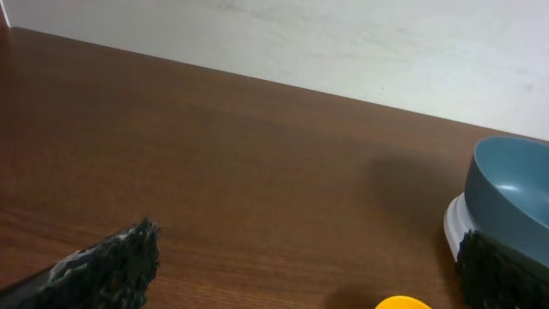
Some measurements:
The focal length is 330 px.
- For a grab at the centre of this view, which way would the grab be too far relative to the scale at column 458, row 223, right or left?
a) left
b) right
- a)
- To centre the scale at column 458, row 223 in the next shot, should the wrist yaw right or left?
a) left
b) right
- b)
